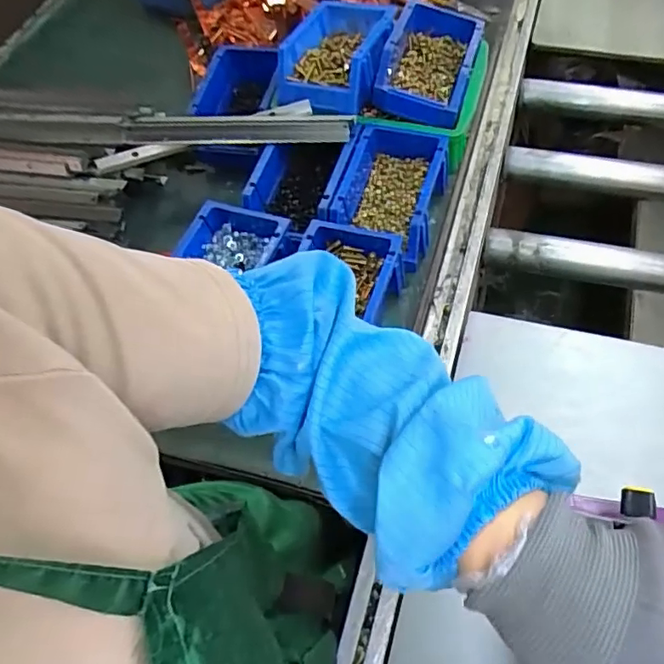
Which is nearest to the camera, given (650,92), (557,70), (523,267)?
(523,267)

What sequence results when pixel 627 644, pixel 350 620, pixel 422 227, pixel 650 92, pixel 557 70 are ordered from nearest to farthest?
1. pixel 627 644
2. pixel 350 620
3. pixel 422 227
4. pixel 650 92
5. pixel 557 70

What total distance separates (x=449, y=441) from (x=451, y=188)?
51.4 cm

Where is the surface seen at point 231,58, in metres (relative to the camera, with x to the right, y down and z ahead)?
(-0.129, -0.374, 0.769)

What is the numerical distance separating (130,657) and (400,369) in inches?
6.29

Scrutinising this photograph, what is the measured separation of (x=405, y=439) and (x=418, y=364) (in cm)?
6.2

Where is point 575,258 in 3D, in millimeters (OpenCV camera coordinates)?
(303, -90, 634)

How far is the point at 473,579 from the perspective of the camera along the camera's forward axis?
0.215 meters

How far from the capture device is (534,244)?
2.109ft

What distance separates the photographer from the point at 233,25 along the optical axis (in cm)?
86.6

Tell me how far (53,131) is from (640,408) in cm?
74.5

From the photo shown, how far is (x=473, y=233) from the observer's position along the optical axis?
0.652 metres

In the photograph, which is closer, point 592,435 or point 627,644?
point 627,644

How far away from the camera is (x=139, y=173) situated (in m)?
0.712

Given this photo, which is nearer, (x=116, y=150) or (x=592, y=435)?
(x=592, y=435)

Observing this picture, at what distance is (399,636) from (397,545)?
0.972 ft

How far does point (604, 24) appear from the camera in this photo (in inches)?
33.36

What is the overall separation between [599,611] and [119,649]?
17.4cm

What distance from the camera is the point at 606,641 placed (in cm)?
19.4

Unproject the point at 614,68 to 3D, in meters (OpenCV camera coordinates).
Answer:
(0.444, -0.413, 0.787)

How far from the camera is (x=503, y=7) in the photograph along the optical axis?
827 millimetres

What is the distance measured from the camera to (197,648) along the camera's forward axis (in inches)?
8.70

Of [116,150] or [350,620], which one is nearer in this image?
[350,620]
